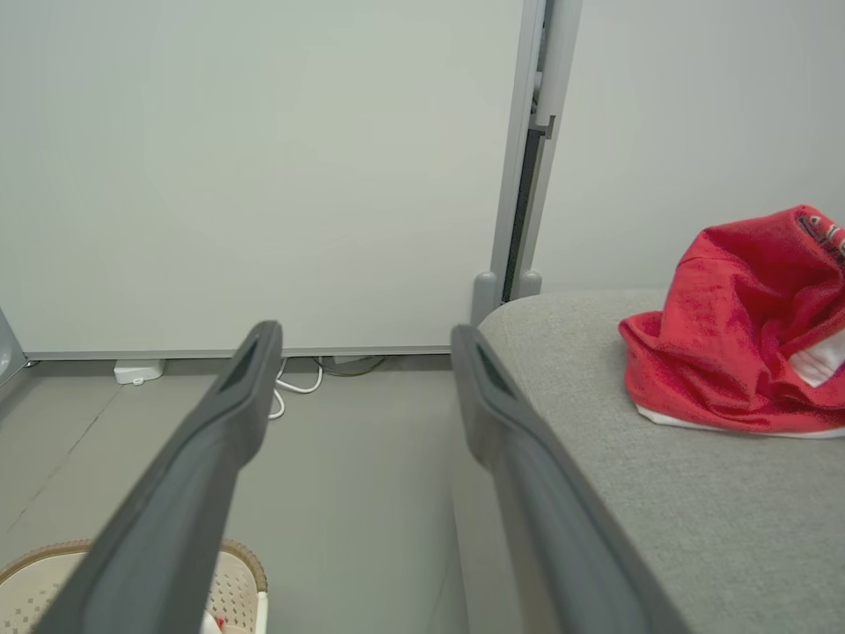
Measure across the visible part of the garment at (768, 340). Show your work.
Actual size ≈ 14.8 cm
Edges: (740, 222), (791, 435)
Size in pixels = sqrt((791 - 740)^2 + (435 - 222)^2) = 219 px
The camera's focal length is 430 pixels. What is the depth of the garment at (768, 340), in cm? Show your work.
Distance from the camera = focal length * actual size / size in pixels = 430 * 14.8 / 219 = 29.1 cm
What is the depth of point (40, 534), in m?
0.604
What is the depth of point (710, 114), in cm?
60.8
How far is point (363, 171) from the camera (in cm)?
67.0
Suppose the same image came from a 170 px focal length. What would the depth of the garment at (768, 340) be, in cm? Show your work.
Distance from the camera = focal length * actual size / size in pixels = 170 * 14.8 / 219 = 11.5 cm
